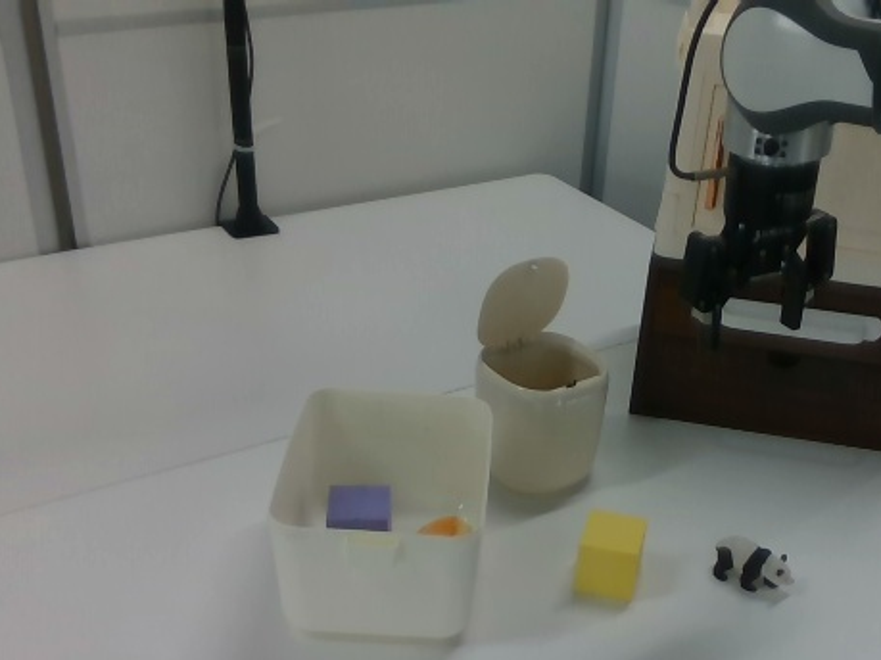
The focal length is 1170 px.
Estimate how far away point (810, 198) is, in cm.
94.9
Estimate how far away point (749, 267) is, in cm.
97.7
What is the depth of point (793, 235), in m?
0.991
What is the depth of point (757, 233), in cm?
97.0
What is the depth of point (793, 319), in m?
1.051
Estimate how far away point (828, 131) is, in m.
0.914
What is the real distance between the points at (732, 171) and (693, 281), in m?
0.095
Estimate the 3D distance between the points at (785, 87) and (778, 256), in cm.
24.9
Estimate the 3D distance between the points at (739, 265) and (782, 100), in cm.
22.7
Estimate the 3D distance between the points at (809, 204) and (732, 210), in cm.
6.2
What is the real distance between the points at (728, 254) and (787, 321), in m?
0.107
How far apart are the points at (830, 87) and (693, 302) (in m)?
0.265
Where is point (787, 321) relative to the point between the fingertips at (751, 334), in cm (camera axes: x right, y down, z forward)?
3.6, -1.4, 1.9
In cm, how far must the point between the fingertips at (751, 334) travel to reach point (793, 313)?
4.5
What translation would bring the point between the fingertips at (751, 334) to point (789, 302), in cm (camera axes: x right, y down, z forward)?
3.6, -3.0, 1.0
